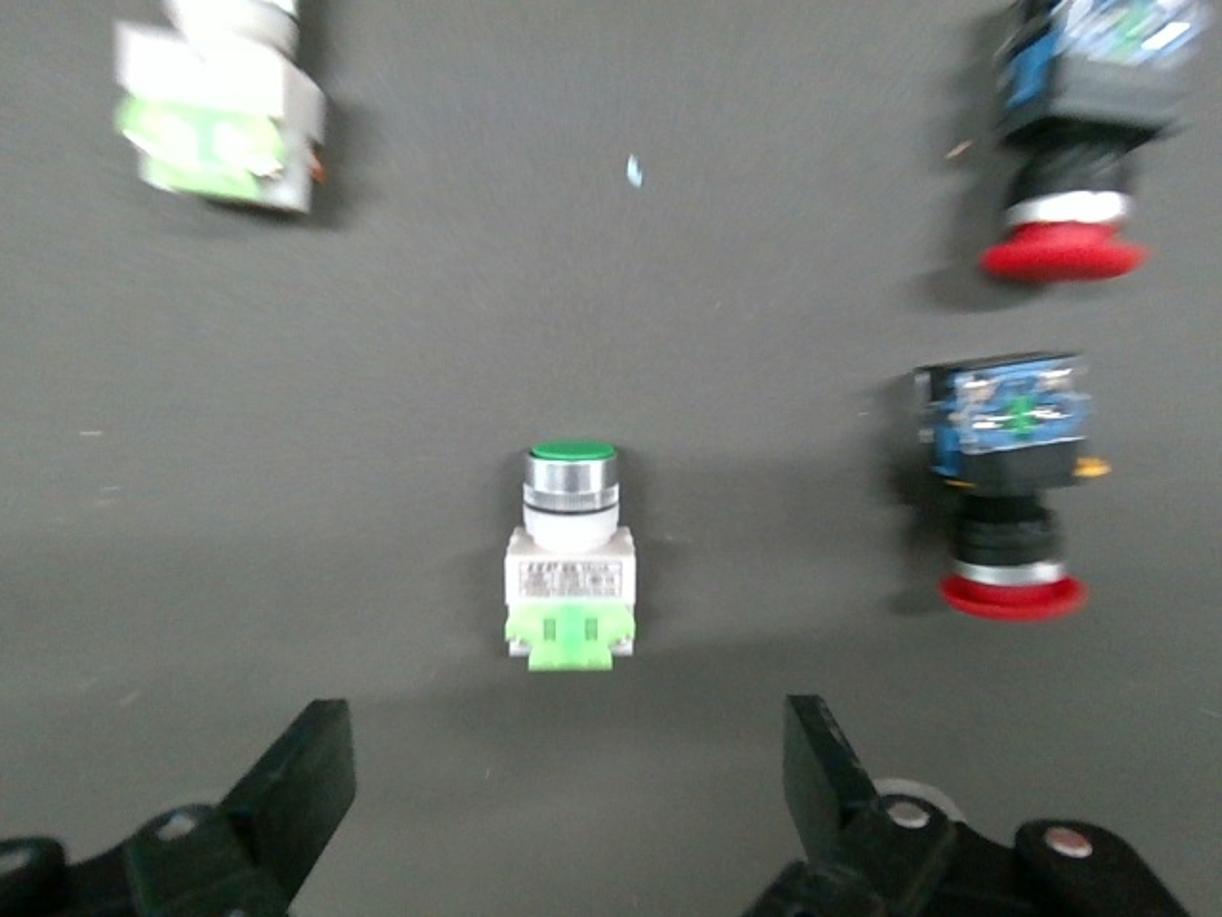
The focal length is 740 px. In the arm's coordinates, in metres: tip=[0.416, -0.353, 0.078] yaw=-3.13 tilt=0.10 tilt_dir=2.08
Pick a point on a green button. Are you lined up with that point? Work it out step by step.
Green button: pixel (562, 449)
Where the gripper would land: (572, 654)
Gap right in the image ≈ -0.001 m
Gap up in the image ≈ 0.057 m
Image right, in the arm's axes = (cos(yaw), sin(yaw)) = (cos(-3.13), sin(-3.13)) = (-1.000, -0.012)
Image up, in the arm's axes = (-sin(yaw), cos(yaw)) = (0.012, -1.000)
Move = gap right * image right + gap up * image up = -0.001 * (-1.000, -0.012) + 0.057 * (0.012, -1.000) = (0.002, -0.057) m
New position = tip + move = (0.416, -0.353) + (0.002, -0.057) = (0.418, -0.410) m
Distance to move = sqrt(0.002^2 + (-0.057)^2) = 0.057 m
Lined up (within 0.02 m)? 0.057 >= 0.02, so no
